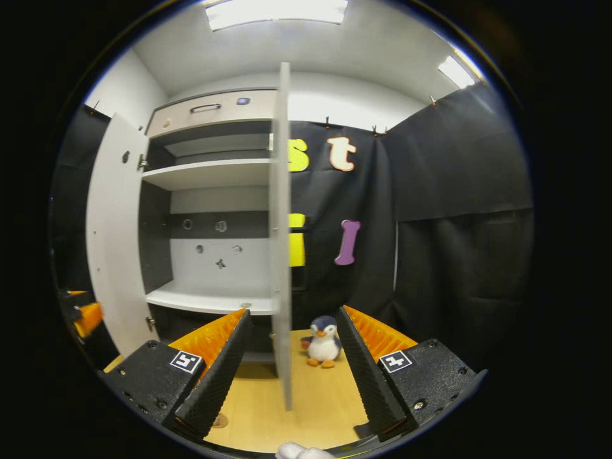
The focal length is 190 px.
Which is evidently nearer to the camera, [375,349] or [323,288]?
[375,349]

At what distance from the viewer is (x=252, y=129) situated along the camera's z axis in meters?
0.551

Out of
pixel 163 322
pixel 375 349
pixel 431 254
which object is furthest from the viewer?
pixel 431 254

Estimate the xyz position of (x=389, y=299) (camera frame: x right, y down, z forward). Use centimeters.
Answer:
(58.5, 53.1, 114.9)

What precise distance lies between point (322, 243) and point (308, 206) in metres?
0.236

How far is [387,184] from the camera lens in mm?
1147

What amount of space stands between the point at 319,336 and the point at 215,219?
0.658 meters

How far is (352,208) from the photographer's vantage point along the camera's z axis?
1.103 m

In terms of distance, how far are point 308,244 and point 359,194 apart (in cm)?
45.1

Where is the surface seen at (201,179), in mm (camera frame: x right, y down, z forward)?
(-349, -202, 562)

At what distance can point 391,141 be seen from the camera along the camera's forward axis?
3.480 feet

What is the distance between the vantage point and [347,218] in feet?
3.606

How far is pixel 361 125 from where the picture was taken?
1122 millimetres

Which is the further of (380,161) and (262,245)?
(380,161)

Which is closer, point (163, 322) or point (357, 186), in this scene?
point (163, 322)

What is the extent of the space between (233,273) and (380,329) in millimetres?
754

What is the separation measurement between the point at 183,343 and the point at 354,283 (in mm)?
1140

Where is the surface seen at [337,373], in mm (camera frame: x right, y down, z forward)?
(130, 572, 484)

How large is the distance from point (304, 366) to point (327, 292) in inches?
22.08

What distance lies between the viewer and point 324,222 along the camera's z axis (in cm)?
106.8

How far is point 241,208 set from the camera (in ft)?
2.480

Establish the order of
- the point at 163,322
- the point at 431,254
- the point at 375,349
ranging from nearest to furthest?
the point at 375,349 → the point at 163,322 → the point at 431,254

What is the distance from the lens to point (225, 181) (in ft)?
2.020
